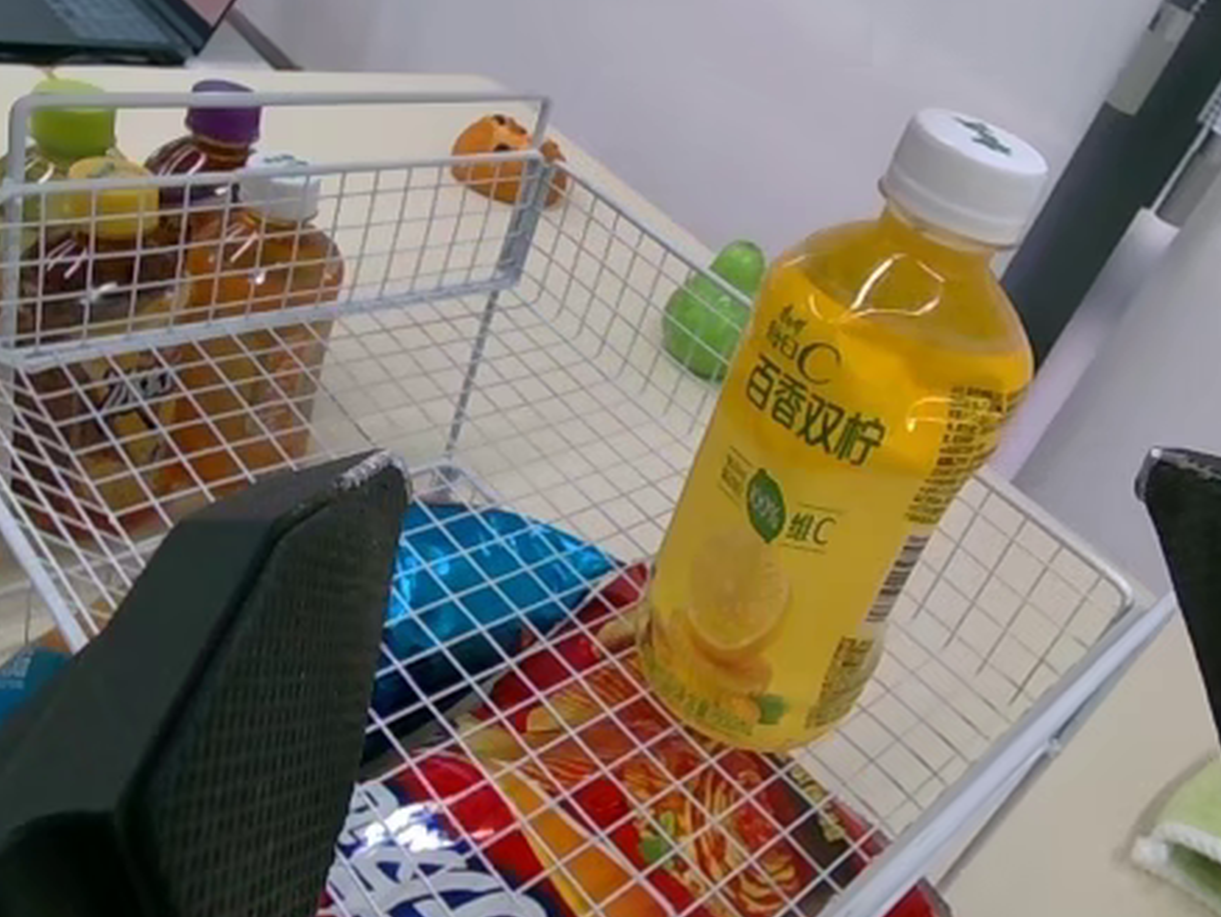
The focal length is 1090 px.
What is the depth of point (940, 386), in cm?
21.3
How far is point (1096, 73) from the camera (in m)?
0.813
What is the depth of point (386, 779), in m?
0.294
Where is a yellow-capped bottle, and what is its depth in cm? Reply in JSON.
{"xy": [882, 366], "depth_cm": 21.3}
